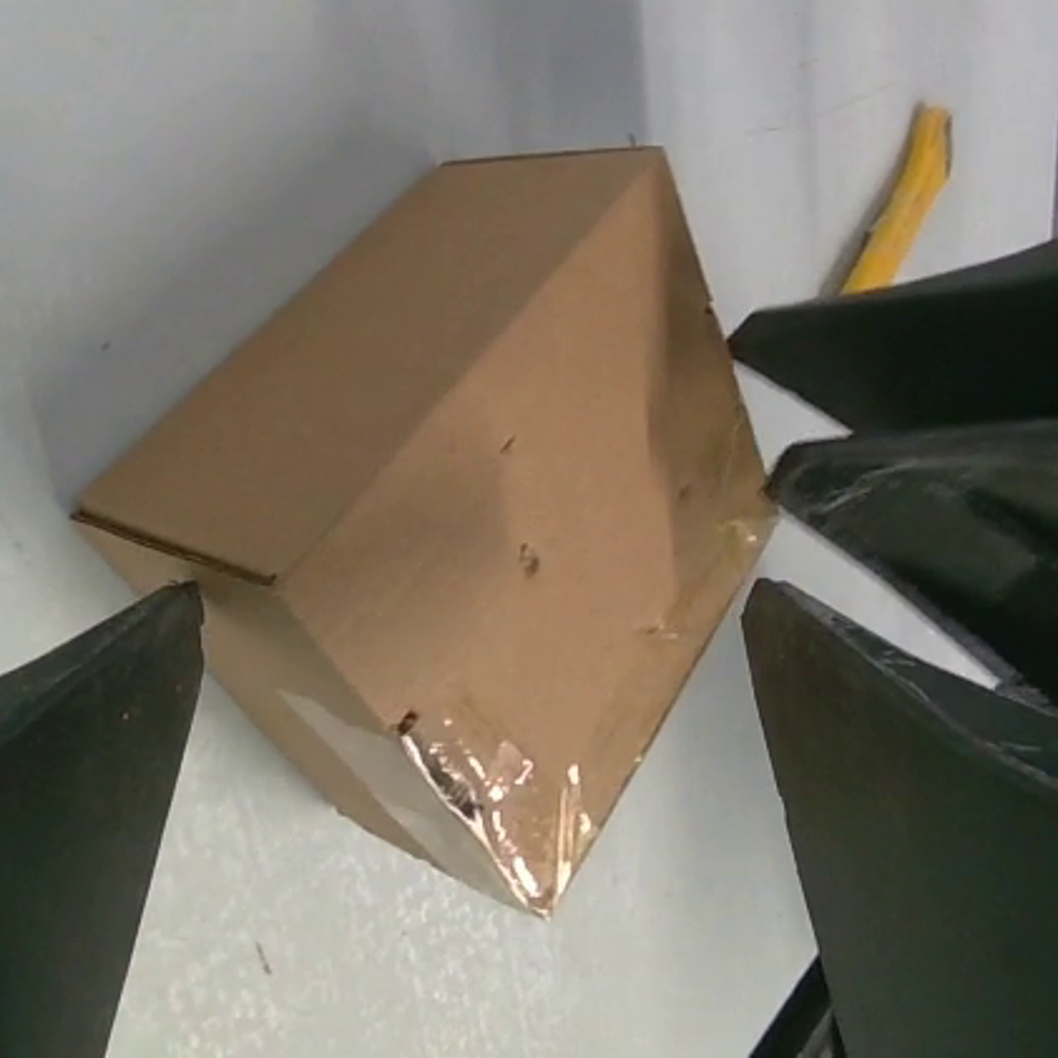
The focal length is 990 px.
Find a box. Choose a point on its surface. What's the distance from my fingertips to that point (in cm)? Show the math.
Where the fingertips would meet: pixel (468, 579), depth ≈ 14.9 cm
Box: pixel (463, 506), depth ≈ 15.4 cm
Forward = object depth - fingertip depth = 15.4 - 14.9 = 0.5 cm
Right of the fingertips ≈ -0.1 cm
Down from the fingertips ≈ -1.1 cm
Total distance = sqrt(forward^2 + right^2 + down^2) = sqrt(0.5^2 + (-0.1)^2 + (-1.1)^2) = 1.2 cm
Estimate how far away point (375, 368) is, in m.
0.163
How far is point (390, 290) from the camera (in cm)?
18.1
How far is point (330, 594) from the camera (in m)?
0.137
